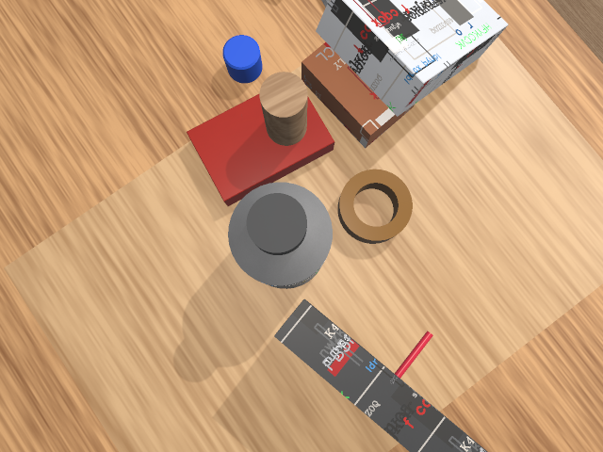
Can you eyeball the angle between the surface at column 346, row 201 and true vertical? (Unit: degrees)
90
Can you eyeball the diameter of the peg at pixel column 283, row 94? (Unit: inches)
1
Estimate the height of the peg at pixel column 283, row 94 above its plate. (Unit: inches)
2
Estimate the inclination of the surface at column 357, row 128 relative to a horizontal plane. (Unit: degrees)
89
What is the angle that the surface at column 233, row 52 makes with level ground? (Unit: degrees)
0
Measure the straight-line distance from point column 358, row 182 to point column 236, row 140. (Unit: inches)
4
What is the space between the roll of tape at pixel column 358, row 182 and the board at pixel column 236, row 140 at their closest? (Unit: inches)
1
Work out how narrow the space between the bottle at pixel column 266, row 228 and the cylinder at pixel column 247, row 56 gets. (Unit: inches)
4
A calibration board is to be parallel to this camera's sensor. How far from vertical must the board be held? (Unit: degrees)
81
